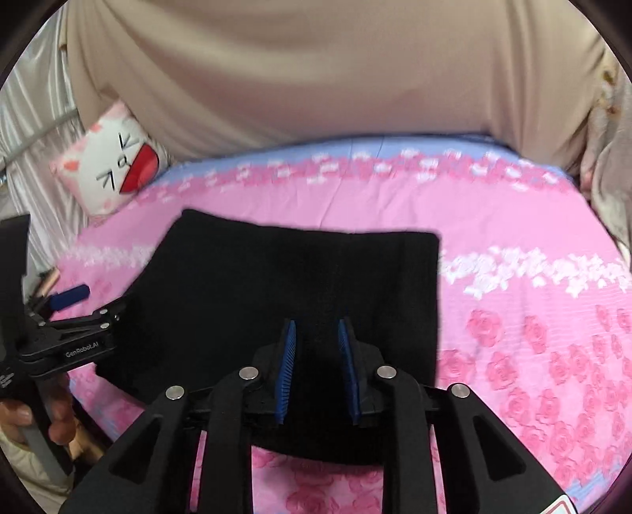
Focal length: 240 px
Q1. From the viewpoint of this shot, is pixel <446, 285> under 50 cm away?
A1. Yes

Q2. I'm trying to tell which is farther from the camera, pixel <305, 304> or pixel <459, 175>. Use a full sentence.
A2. Looking at pixel <305, 304> and pixel <459, 175>, the one further back is pixel <459, 175>.

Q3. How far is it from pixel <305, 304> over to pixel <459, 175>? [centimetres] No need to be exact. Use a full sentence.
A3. In the real scene, pixel <305, 304> and pixel <459, 175> are separated by 37 cm, point to point.

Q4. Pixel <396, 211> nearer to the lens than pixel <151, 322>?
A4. No

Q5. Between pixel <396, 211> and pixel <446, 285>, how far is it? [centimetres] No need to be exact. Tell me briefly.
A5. Going straight from pixel <446, 285> to pixel <396, 211> covers 14 cm.

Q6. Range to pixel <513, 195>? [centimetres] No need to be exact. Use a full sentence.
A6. From the look of it, pixel <513, 195> is 30 cm from the camera.

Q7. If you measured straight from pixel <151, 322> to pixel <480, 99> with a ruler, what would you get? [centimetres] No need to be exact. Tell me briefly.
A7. The Euclidean distance from pixel <151, 322> to pixel <480, 99> measures 63 cm.

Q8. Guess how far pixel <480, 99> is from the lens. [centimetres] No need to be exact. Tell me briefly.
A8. The camera depth at pixel <480, 99> is 33 cm.

